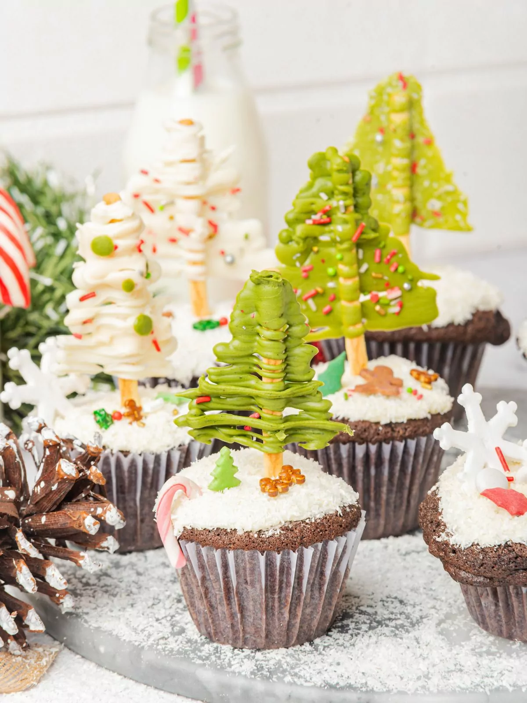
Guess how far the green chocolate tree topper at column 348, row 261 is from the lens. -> About 65.8 cm from the camera.
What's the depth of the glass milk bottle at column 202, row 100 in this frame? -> 79.2 cm or so.
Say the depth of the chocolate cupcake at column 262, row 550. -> I'd estimate 56.3 cm.
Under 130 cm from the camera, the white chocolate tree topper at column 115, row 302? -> yes
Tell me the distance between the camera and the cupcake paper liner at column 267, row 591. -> About 57.1 cm from the camera.
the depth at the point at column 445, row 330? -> Looks like 74.9 cm.
